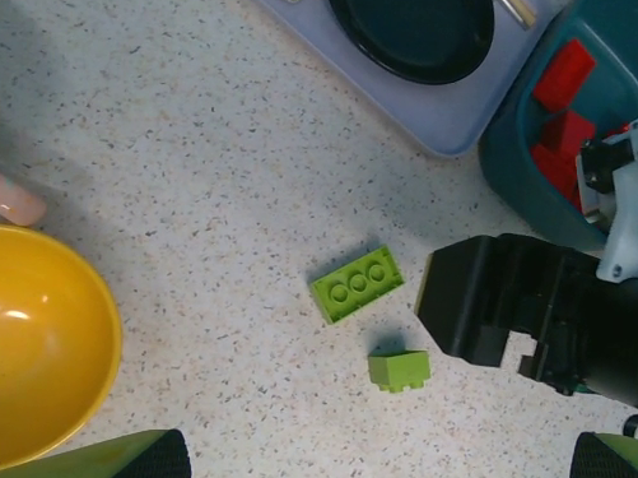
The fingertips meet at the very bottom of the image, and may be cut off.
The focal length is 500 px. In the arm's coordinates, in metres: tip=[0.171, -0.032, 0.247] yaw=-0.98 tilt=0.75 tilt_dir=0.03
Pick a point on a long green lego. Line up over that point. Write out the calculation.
Long green lego: at (345, 289)
Spot straight below the gripper: (213, 380)
Offset right in the picture ≈ 0.083 m
Offset up in the picture ≈ 0.060 m
Picture right, in the arm's axes = (cos(yaw), sin(yaw)) = (cos(-0.98), sin(-0.98)) = (0.557, -0.830)
Picture up, in the arm's axes = (-sin(yaw), cos(yaw)) = (0.830, 0.557)
Move = offset right × picture right + offset up × picture up = 0.083 × (0.557, -0.830) + 0.060 × (0.830, 0.557) = (0.096, -0.035) m
New position = tip + move = (0.171, -0.032) + (0.096, -0.035) = (0.267, -0.067) m
Length of the move = √(0.096² + (-0.035)²) = 0.102 m
Lined up already (within 0.02 m)? 0.102 ≥ 0.02, so no
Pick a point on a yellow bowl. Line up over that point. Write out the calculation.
Yellow bowl: at (43, 324)
Spot straight below the gripper: (213, 380)
Offset right in the picture ≈ -0.091 m
Offset up in the picture ≈ 0.032 m
Picture right, in the arm's axes = (cos(yaw), sin(yaw)) = (cos(-0.98), sin(-0.98)) = (0.557, -0.830)
Picture up, in the arm's axes = (-sin(yaw), cos(yaw)) = (0.830, 0.557)
Move = offset right × picture right + offset up × picture up = -0.091 × (0.557, -0.830) + 0.032 × (0.830, 0.557) = (-0.024, 0.093) m
New position = tip + move = (0.171, -0.032) + (-0.024, 0.093) = (0.147, 0.061) m
Length of the move = √((-0.024)² + 0.093²) = 0.096 m
Lined up already (within 0.02 m)? 0.096 ≥ 0.02, so no
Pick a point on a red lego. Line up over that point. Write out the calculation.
Red lego: at (572, 65)
Spot straight below the gripper: (213, 380)
Offset right in the picture ≈ 0.293 m
Offset up in the picture ≈ 0.270 m
Picture right, in the arm's axes = (cos(yaw), sin(yaw)) = (cos(-0.98), sin(-0.98)) = (0.557, -0.830)
Picture up, in the arm's axes = (-sin(yaw), cos(yaw)) = (0.830, 0.557)
Move = offset right × picture right + offset up × picture up = 0.293 × (0.557, -0.830) + 0.270 × (0.830, 0.557) = (0.387, -0.093) m
New position = tip + move = (0.171, -0.032) + (0.387, -0.093) = (0.558, -0.125) m
Length of the move = √(0.387² + (-0.093)²) = 0.398 m
Lined up already (within 0.02 m)? 0.398 ≥ 0.02, so no
